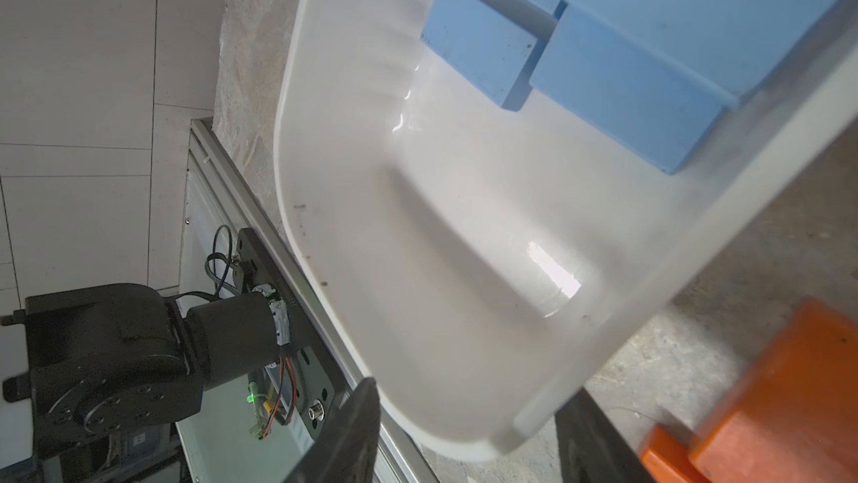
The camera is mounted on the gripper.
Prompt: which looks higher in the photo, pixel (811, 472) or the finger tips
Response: The finger tips

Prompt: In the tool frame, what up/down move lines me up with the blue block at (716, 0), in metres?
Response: Up by 0.091 m

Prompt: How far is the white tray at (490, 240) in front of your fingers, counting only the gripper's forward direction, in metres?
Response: 0.083 m

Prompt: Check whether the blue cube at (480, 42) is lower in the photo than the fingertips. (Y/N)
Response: N

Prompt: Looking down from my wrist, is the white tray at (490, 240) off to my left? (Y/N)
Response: N

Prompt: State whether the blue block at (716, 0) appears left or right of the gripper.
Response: Right

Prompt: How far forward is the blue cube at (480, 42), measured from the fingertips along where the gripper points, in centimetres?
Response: 9.3 cm

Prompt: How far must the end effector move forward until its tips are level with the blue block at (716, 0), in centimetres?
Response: 3.9 cm

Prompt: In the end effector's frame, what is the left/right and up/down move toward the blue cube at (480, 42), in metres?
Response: Right by 0.004 m, up by 0.078 m

